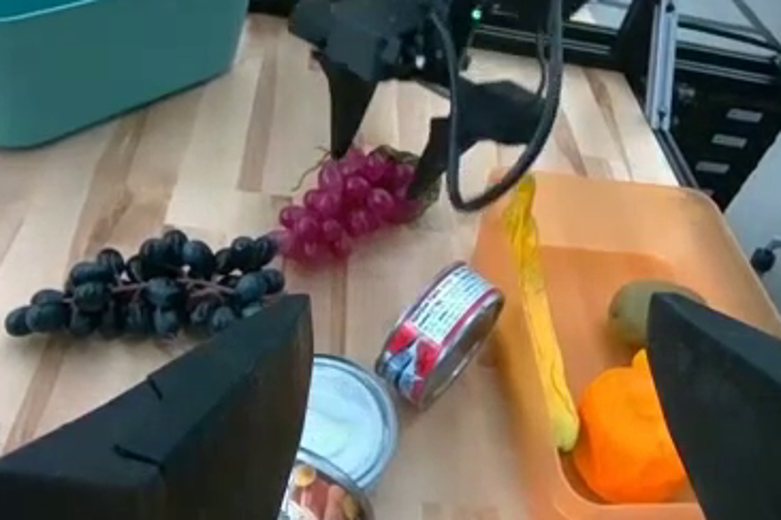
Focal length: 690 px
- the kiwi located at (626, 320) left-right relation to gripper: Right
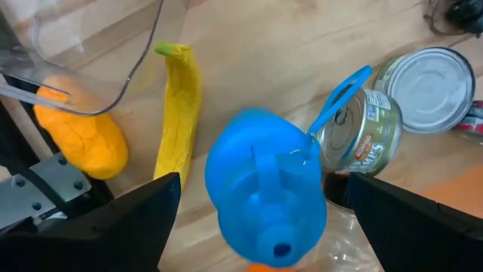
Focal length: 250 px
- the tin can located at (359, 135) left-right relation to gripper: Right
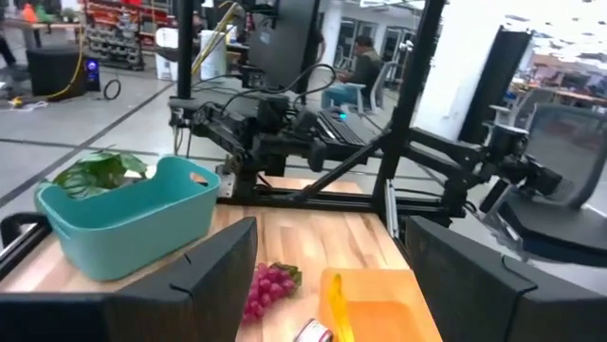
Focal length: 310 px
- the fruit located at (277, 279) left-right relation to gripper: Left
